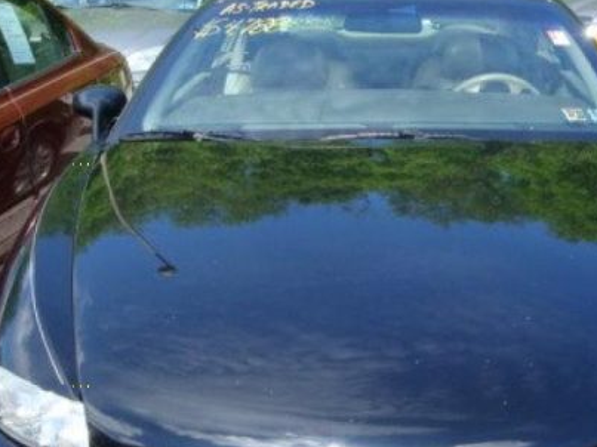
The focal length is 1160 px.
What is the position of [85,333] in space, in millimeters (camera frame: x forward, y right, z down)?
(2726, -496, 258)

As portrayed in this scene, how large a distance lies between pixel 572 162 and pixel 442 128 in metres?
0.46

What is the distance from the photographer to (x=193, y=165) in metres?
3.55

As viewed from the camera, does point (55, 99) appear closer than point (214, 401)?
No

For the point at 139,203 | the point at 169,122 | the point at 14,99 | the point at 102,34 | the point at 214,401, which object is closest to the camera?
the point at 214,401

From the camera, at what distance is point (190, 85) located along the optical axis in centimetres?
409

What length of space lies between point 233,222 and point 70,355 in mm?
671

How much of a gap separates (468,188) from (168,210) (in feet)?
2.79

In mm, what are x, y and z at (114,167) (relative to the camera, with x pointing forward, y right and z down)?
(3634, -563, -168)

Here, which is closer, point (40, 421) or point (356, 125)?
point (40, 421)

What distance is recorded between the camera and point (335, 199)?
326cm

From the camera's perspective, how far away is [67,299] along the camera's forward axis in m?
2.86

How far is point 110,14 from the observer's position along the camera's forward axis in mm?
10088

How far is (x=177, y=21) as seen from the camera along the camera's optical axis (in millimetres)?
9801

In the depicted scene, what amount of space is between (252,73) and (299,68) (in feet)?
0.56

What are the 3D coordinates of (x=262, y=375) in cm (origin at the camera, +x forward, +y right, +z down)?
(252, -8, 33)

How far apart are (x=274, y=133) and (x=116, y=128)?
569mm

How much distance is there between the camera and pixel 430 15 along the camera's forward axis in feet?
13.7

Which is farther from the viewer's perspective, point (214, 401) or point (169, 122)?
point (169, 122)

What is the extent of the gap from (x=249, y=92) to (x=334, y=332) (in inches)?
61.4

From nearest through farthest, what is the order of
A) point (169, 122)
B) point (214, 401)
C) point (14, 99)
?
point (214, 401)
point (169, 122)
point (14, 99)

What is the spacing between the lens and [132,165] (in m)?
3.63

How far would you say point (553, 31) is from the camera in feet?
13.6
